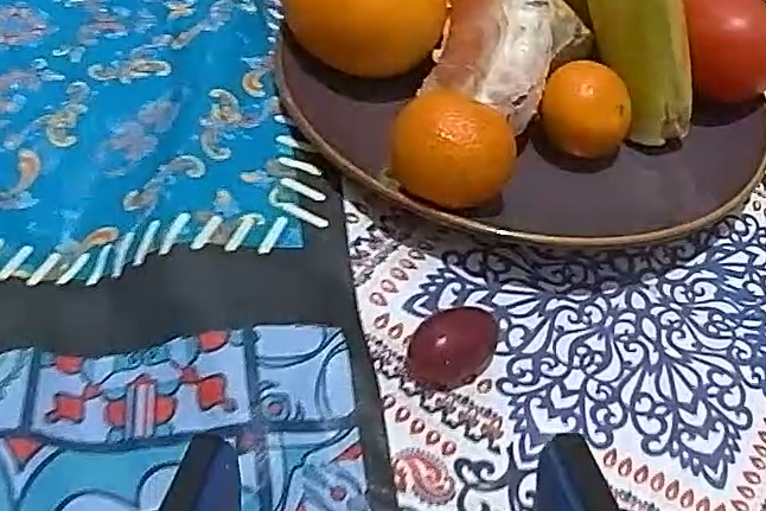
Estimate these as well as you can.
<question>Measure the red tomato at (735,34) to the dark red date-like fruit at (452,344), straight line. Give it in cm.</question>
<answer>16.4</answer>
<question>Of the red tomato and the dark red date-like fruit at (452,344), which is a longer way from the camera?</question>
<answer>red tomato</answer>
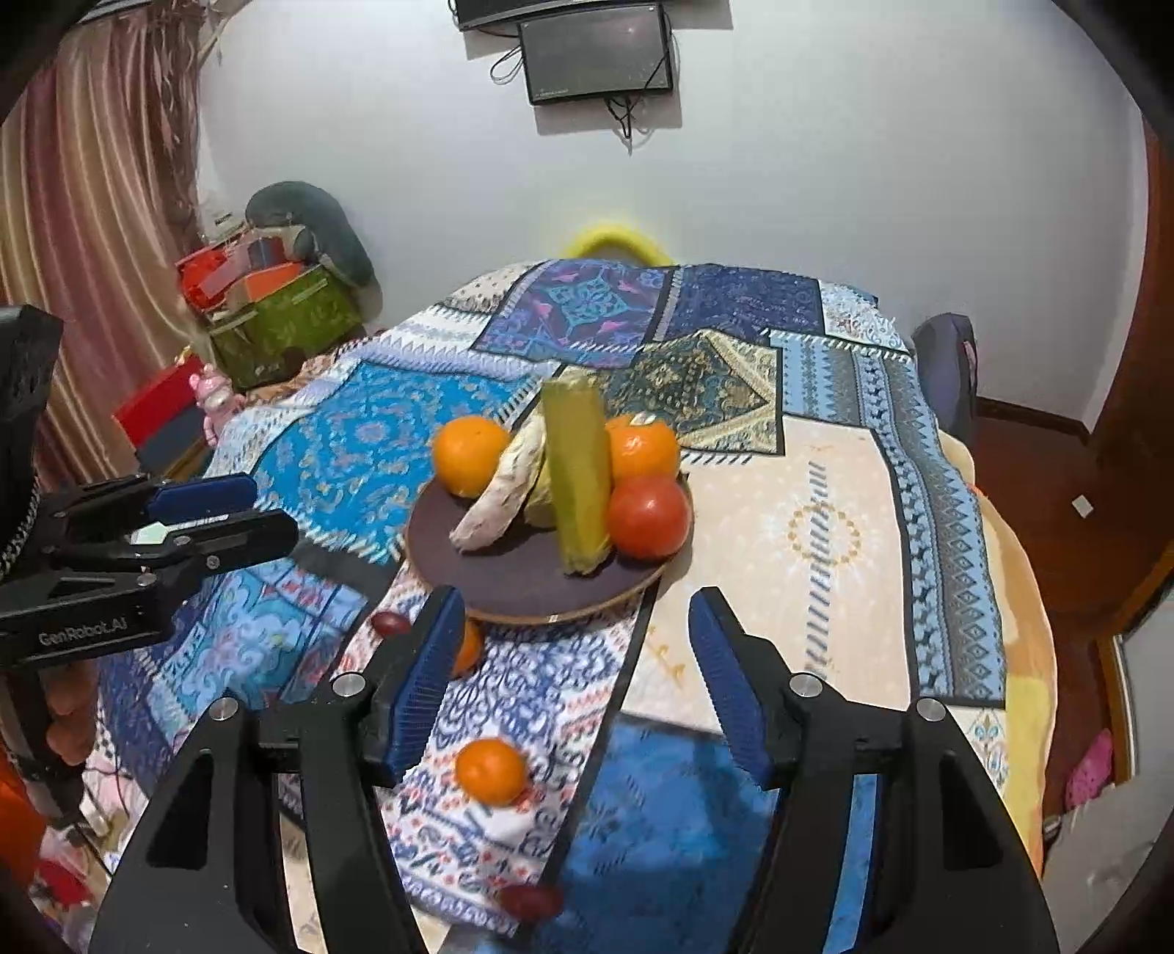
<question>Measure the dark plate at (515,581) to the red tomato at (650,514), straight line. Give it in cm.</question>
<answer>9.5</answer>
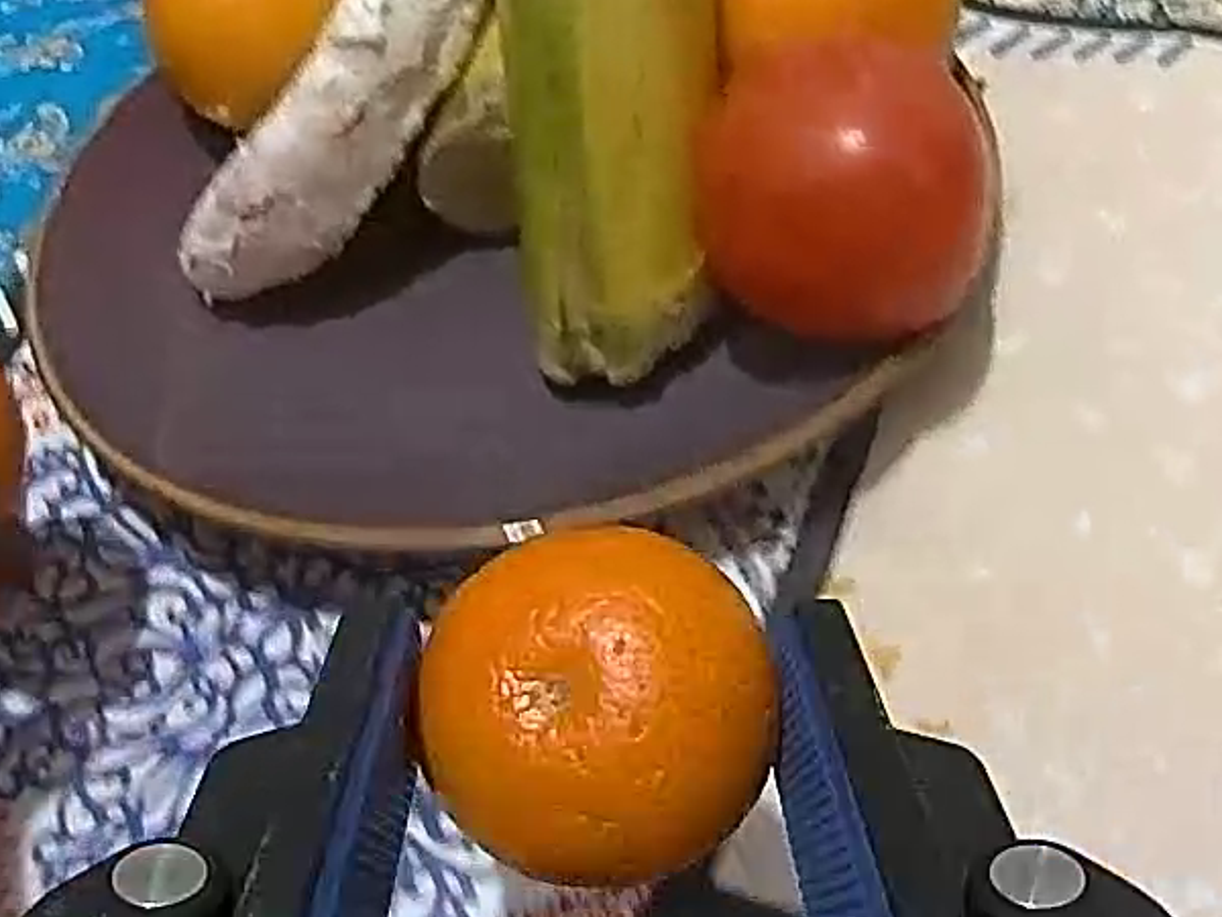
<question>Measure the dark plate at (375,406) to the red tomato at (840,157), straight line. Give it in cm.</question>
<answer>9.4</answer>
